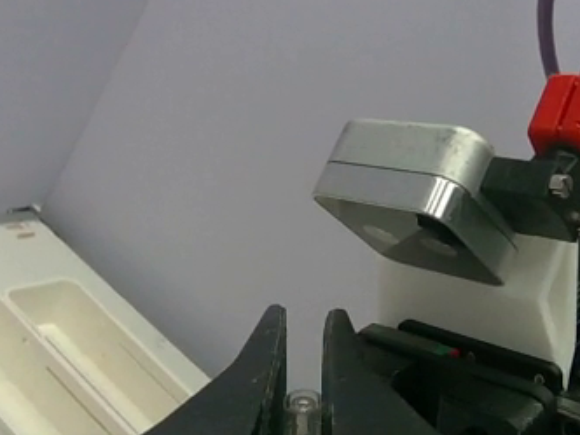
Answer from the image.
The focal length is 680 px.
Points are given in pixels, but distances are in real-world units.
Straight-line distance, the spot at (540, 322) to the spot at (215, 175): 29 inches.
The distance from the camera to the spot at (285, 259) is 33 inches.
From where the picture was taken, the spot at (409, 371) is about 7 inches away.
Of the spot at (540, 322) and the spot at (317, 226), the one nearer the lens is the spot at (540, 322).
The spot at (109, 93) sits 37 inches from the camera.
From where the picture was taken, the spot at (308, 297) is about 33 inches away.
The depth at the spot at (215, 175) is 34 inches.
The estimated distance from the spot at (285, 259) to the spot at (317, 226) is 2 inches.
